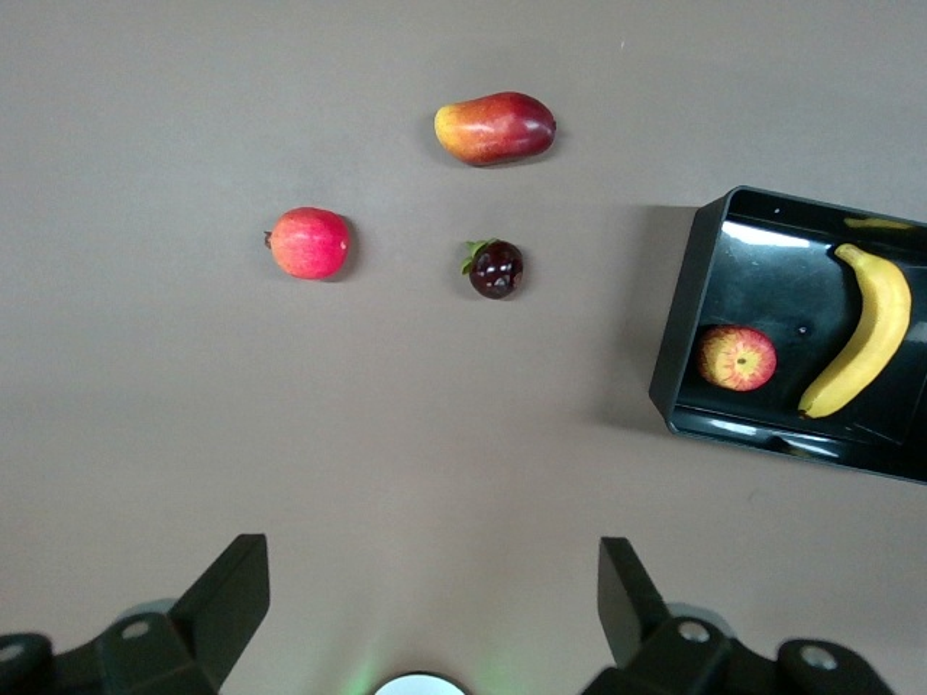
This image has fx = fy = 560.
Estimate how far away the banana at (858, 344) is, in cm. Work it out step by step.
Physical size ≈ 16.3 cm
Edge pixels: (844, 407), (879, 256)
Size in pixels = √((879 − 844)² + (407 − 256)²) = 155 px
Depth = focal length × physical size ÷ size in pixels = 560 × 16.3 ÷ 155 = 58.9 cm
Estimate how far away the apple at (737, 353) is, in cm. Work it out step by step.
Physical size ≈ 6.4 cm
Edge pixels: (729, 388), (745, 327)
Size in pixels = √((745 − 729)² + (388 − 327)²) = 63 px
Depth = focal length × physical size ÷ size in pixels = 560 × 6.4 ÷ 63 = 56.9 cm
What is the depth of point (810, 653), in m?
0.10
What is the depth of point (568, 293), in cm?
62.8
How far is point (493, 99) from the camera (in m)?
0.55
